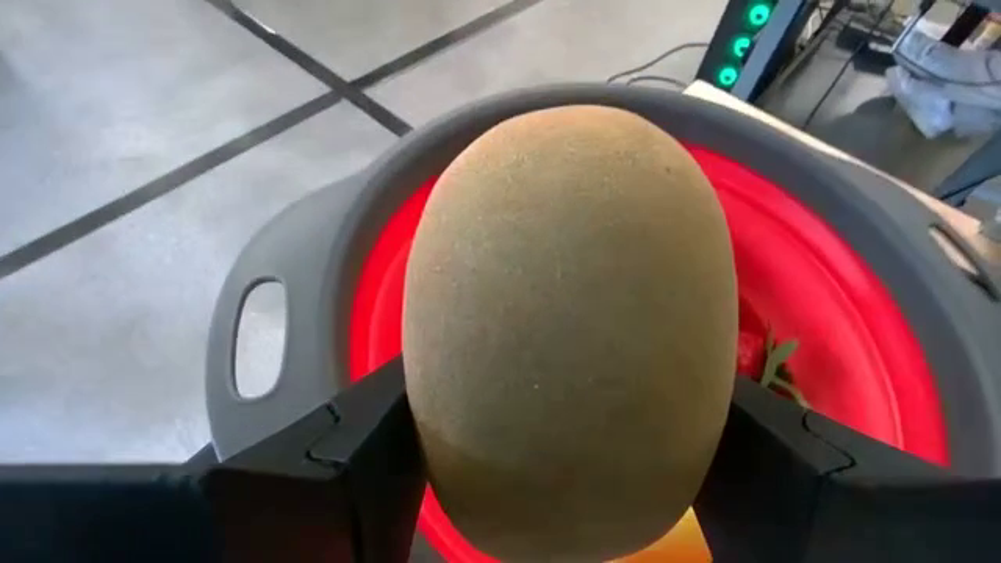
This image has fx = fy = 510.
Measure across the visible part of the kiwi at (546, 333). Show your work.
True span ≈ 4.2 cm
Edge pixels: (404, 333), (735, 333)
Span in pixels = 735 - 404 = 331 px
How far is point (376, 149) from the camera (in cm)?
166.8
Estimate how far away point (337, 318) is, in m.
0.133
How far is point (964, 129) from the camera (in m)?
1.606
